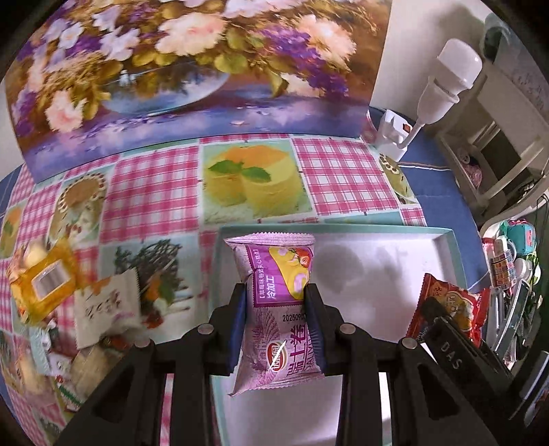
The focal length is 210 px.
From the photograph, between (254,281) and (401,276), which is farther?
(401,276)

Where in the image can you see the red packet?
(453, 309)

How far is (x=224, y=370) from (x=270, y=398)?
0.398 feet

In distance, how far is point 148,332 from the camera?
0.152m

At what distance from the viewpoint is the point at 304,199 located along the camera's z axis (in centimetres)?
22.5

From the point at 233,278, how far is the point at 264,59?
0.776ft

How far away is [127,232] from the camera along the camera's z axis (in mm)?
185

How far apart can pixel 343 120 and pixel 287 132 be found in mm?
84

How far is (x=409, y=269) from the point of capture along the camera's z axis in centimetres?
20.6

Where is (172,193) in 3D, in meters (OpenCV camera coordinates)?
(-0.111, -0.046, 0.208)

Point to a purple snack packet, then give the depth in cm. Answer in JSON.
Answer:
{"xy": [274, 274], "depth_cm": 11.3}

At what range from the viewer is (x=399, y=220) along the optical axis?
0.766ft

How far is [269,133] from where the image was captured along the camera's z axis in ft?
0.855

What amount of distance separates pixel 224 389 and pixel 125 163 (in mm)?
283

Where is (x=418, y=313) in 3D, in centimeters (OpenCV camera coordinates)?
(13.3, 7.2, 14.9)

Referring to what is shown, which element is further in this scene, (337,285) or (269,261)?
(337,285)

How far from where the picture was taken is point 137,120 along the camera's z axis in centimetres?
19.7

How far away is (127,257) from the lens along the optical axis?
175 mm

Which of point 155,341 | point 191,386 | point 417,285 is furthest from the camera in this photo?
point 417,285
